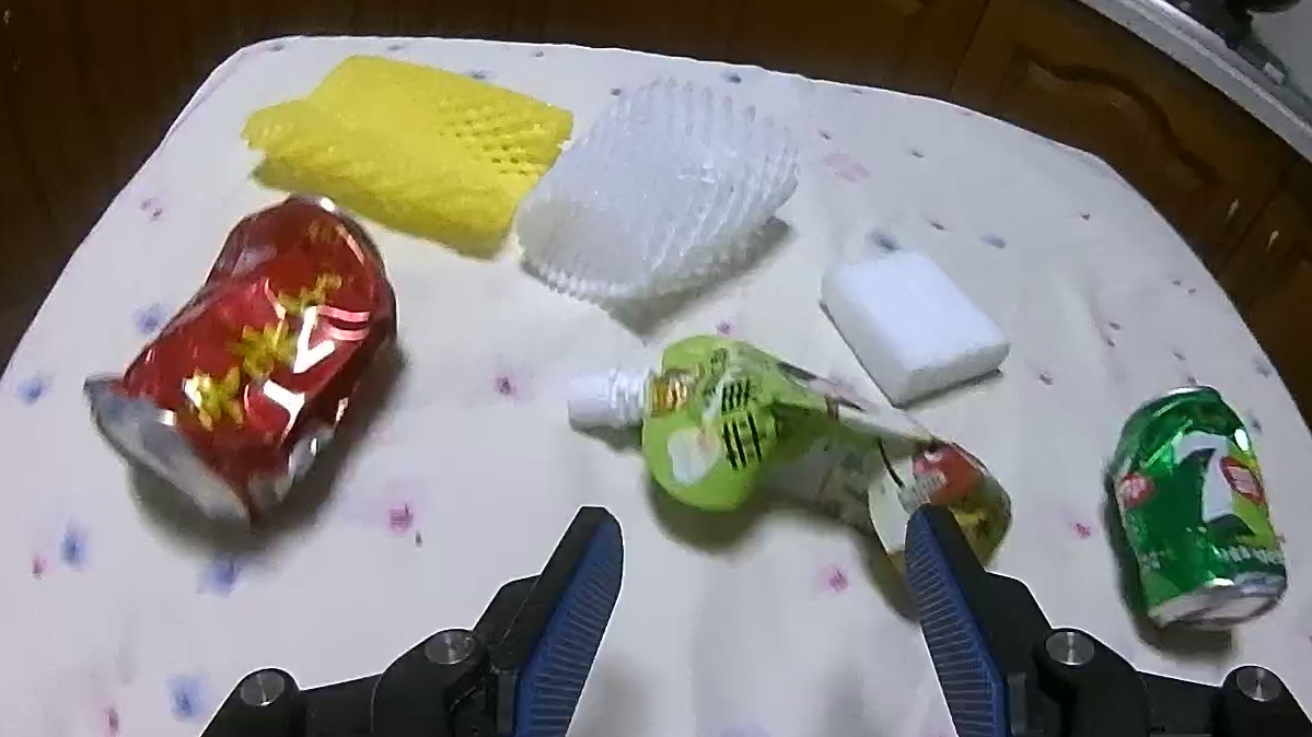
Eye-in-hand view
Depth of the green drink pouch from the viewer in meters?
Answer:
0.17
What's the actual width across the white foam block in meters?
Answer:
0.07
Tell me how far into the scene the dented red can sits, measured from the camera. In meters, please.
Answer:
0.15
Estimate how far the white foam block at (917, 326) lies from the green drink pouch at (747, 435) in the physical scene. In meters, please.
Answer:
0.10
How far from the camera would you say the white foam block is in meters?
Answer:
0.25
